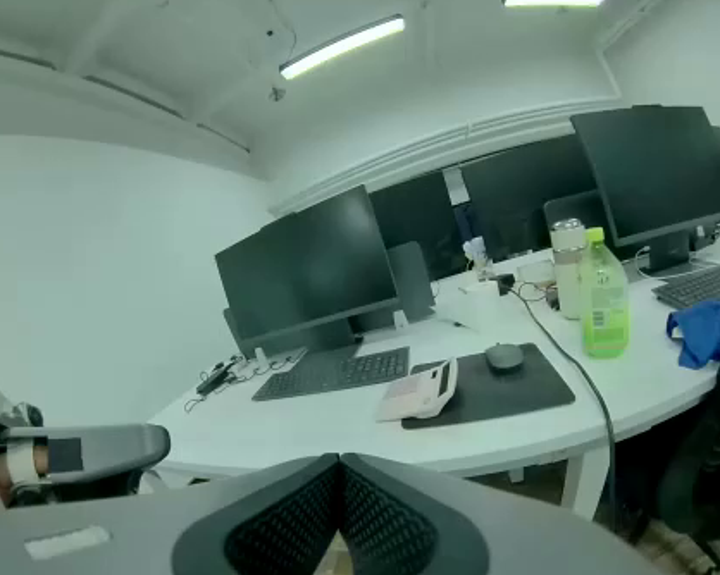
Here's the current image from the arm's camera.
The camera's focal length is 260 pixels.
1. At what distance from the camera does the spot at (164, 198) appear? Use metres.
1.977 m.
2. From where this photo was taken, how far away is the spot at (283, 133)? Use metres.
3.428 m.
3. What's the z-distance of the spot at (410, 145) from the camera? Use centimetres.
305.2 cm.
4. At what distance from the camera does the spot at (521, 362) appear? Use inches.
14.7 in.
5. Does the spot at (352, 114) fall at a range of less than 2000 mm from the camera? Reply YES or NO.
NO.
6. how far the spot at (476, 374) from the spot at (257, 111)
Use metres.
3.901 m.
